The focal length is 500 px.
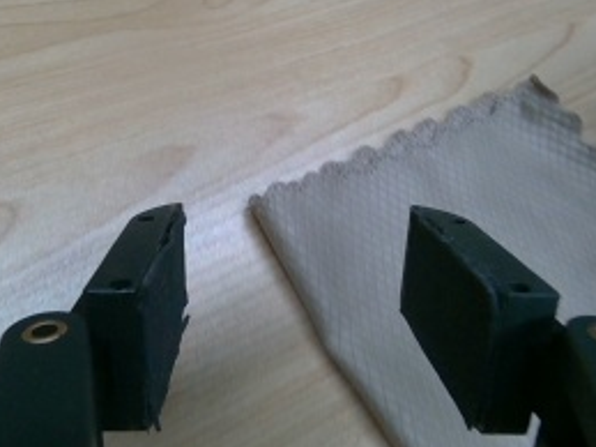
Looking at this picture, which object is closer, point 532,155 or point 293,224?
point 293,224

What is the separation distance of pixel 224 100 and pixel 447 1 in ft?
0.37

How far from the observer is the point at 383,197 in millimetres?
157

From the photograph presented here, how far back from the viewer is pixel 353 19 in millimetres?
190

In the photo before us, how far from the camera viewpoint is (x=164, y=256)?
0.265 ft

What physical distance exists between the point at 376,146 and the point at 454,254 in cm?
8.9

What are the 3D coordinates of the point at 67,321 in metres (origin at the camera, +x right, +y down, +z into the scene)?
(-0.032, 0.014, 0.066)

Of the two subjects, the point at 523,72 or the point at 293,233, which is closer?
the point at 293,233

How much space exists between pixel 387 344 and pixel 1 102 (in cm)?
12.8

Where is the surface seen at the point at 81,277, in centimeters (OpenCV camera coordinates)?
(-5.4, 1.4, 12.1)

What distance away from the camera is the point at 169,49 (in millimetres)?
160

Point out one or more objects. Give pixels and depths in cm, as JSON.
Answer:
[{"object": "folded grey textured cloth", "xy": [521, 183], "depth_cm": 17.5}]

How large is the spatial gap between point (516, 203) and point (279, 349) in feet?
0.31

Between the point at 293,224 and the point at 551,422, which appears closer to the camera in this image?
the point at 551,422

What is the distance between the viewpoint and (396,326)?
14.0cm

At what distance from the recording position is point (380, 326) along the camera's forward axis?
0.14 m

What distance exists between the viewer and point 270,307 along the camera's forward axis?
0.432 feet

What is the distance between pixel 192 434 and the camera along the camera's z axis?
0.11 meters
